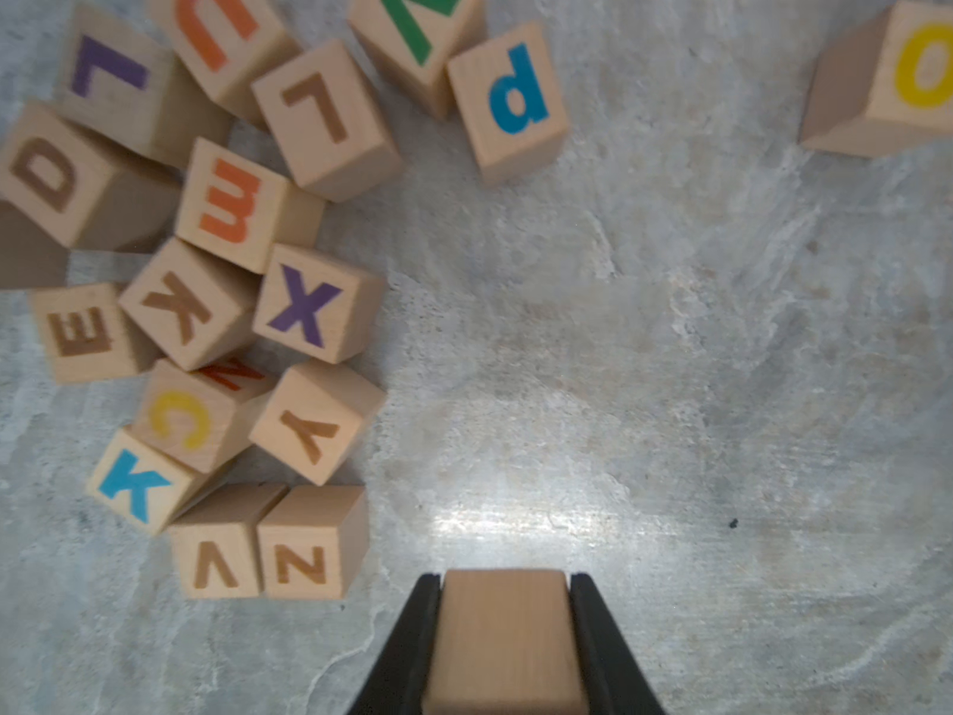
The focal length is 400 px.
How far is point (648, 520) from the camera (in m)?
0.176
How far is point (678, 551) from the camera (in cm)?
17.8
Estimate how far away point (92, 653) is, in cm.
19.3
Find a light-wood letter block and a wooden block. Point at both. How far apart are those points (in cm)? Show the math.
Light-wood letter block: at (317, 95), depth ≈ 11.7 cm
Wooden block: at (503, 78), depth ≈ 11.7 cm
Gap in the image plane ≈ 5.5 cm
Depth gap = 11.7 - 11.7 = 0.0 cm
Distance = sqrt(gap in the image plane^2 + depth gap^2) = sqrt(5.5^2 + 0.0^2) = 5.5 cm
